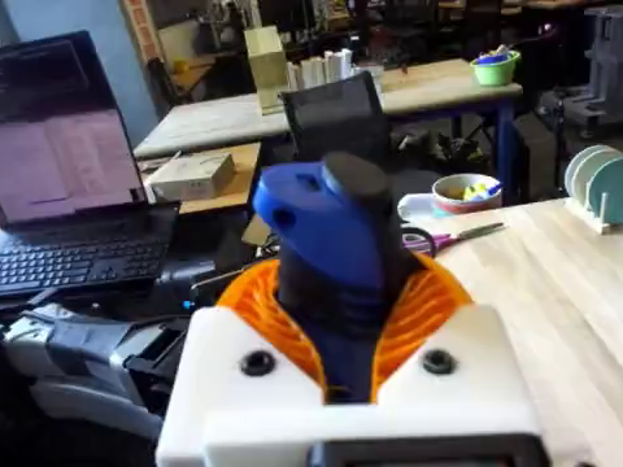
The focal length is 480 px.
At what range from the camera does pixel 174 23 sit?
13.770 ft

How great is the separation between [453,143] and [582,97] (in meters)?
1.56

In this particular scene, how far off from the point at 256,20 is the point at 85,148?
12.680 feet

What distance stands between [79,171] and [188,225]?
481 millimetres

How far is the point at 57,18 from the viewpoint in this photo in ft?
10.01

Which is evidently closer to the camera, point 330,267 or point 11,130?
point 330,267

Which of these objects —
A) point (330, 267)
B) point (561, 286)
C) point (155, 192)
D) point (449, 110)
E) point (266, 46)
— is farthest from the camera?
point (266, 46)

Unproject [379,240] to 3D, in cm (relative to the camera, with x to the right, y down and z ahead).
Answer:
(2.0, 0.2, 14.0)

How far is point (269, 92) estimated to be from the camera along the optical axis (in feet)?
9.36

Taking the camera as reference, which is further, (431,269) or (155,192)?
(155,192)

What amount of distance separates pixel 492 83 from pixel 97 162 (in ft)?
6.69

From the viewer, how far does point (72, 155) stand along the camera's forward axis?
45.68 inches

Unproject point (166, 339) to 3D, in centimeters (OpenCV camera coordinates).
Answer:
(-13.6, 10.0, 46.0)

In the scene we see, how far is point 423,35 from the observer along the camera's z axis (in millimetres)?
4624

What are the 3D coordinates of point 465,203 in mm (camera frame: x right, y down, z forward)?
(343, -68, 1038)

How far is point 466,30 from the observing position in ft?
14.75

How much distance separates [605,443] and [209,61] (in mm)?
4467

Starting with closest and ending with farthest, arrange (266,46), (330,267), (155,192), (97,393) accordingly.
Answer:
(330,267) < (97,393) < (155,192) < (266,46)

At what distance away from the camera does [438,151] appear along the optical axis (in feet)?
9.86

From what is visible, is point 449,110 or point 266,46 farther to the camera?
point 266,46

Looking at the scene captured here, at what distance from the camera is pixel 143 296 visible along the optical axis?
1022 mm

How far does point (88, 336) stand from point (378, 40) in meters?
4.65

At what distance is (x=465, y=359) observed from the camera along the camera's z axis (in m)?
0.11
